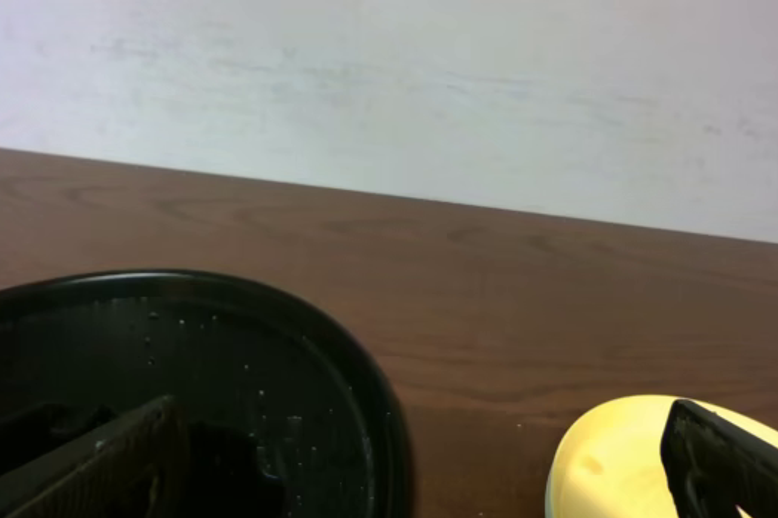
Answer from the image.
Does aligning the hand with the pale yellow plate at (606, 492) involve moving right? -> yes
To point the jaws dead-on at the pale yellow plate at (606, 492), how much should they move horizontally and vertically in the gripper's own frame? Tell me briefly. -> It's 10.6 cm to the right and 16.0 cm down.
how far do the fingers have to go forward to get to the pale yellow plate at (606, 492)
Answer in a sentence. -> Measured along the approach axis, the fingertips are short of the pale yellow plate at (606, 492) by 12.4 cm.
